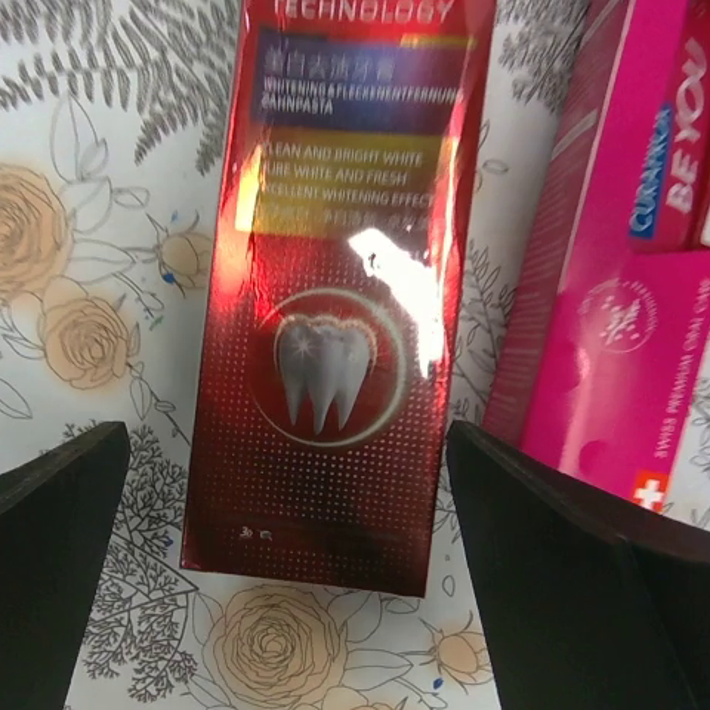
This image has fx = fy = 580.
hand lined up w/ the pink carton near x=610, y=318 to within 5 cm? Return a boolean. false
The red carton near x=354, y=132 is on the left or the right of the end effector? right
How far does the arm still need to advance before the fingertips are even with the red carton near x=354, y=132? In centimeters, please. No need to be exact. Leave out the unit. 4
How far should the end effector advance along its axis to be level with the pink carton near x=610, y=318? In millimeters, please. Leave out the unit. 7
